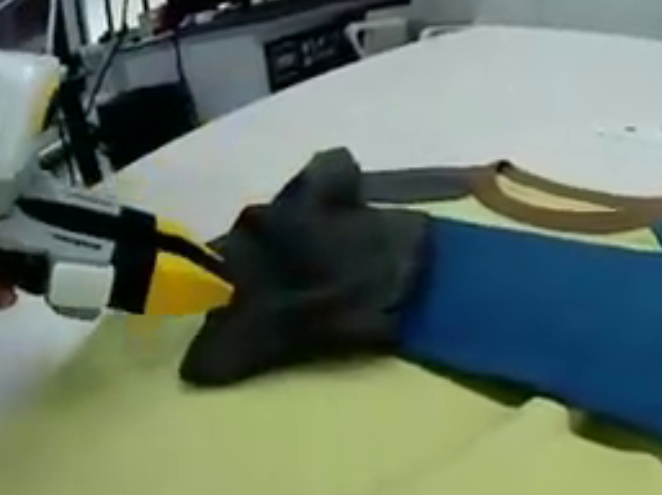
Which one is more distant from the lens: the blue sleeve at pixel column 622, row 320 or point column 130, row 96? Point column 130, row 96.
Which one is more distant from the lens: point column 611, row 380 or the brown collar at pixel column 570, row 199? The brown collar at pixel column 570, row 199.
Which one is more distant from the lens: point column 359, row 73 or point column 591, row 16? Point column 591, row 16.
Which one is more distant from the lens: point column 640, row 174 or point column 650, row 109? Point column 650, row 109.
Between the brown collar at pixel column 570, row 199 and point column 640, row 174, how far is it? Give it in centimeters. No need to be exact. Approx. 8 cm.
